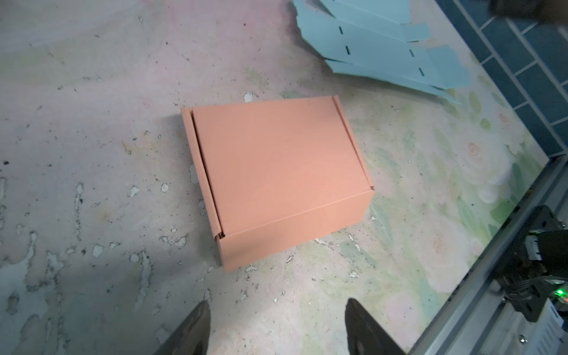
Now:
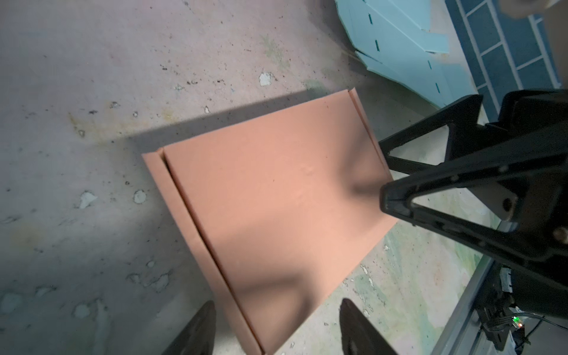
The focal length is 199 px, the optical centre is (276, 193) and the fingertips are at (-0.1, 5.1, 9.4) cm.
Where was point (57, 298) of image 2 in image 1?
[121, 249]
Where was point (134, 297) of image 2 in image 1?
[164, 251]
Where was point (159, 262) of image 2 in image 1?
[179, 229]
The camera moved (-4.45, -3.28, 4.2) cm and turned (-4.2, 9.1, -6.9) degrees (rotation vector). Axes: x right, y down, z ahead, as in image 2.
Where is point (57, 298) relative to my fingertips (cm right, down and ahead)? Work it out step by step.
Match in image 1: (121, 249)
Lens distortion: small
Without the rotation = (121, 249) rotated by (4.2, -9.1, 6.9) degrees = (60, 217)
Shift in y = 217 - 298 = -81 px
Pixels from centre = 217 - 193 = 24 px
Depth = (focal length × move down - pixels from centre × move ahead) / shift = (199 × (-3.28) - 24 × 4.2) / (-81) = (-652.72 - 100.8) / (-81) = -753.52 / (-81) = 9.3 cm
Right of the camera ≈ -10.3 cm
Down from the camera ≈ 4.6 cm
From the fingertips = (right, down, depth) - fingertips = (-10.3, 4.6, 9.3) - (-0.1, 5.1, 9.4) = (-10.2, -0.5, -0.1) cm
Would closing now pinch that exact spot? no
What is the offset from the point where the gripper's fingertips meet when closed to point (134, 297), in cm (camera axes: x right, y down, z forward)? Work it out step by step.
Match in image 1: (164, 251)
Lens distortion: small
Without the rotation = (164, 251) rotated by (4.2, -9.1, 6.9) degrees = (114, 224)
Shift in y = 224 - 297 = -73 px
Pixels from centre = 224 - 193 = 31 px
Depth = (focal length × move down - pixels from centre × move ahead) / shift = (199 × (-3.28) - 31 × 4.2) / (-73) = (-652.72 - 130.2) / (-73) = -782.92 / (-73) = 10.7 cm
Right of the camera ≈ -7.6 cm
Down from the camera ≈ 5.2 cm
From the fingertips = (right, down, depth) - fingertips = (-7.6, 5.2, 10.7) - (-0.1, 5.1, 9.4) = (-7.5, 0.1, 1.3) cm
Would closing now pinch that exact spot? no
